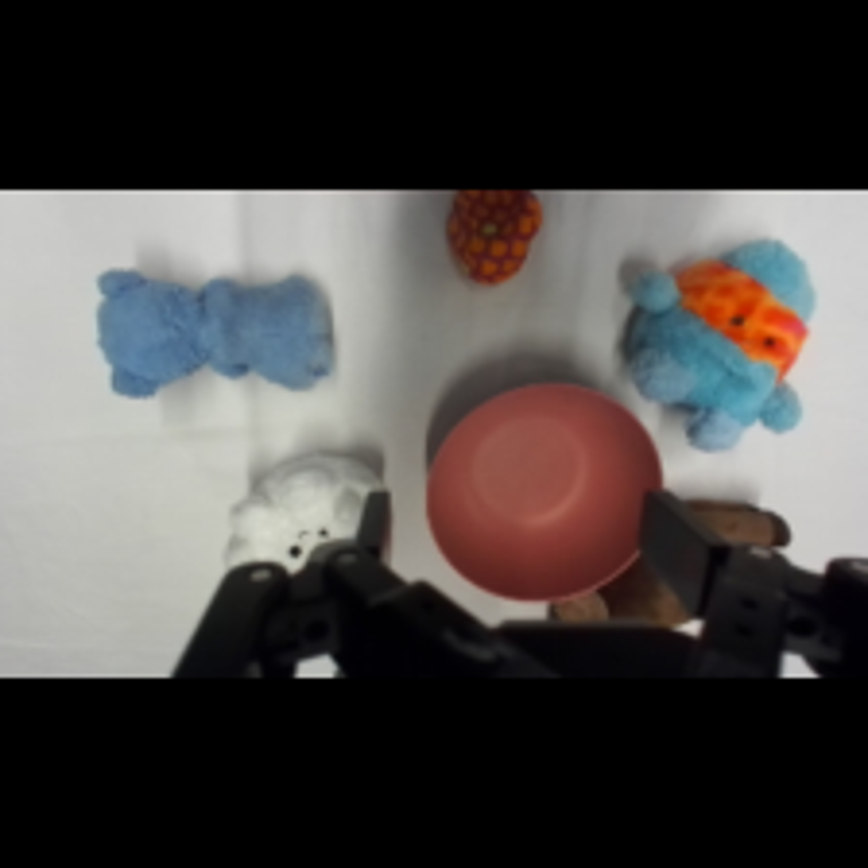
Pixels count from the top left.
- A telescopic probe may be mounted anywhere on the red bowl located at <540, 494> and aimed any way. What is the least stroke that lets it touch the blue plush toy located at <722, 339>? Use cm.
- approx. 1.7 cm
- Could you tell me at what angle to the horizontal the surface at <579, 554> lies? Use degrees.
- approx. 61°
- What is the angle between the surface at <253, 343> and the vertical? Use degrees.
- approx. 86°
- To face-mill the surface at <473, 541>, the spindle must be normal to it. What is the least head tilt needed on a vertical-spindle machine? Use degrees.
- approx. 59°
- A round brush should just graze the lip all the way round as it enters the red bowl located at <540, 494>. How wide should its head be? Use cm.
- approx. 16.6 cm
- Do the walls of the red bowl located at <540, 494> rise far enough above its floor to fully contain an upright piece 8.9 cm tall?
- no
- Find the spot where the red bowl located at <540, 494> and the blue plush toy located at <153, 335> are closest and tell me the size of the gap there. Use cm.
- approx. 9.8 cm
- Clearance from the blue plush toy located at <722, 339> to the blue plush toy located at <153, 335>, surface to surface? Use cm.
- approx. 21.4 cm
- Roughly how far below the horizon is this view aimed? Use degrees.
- approx. 73°
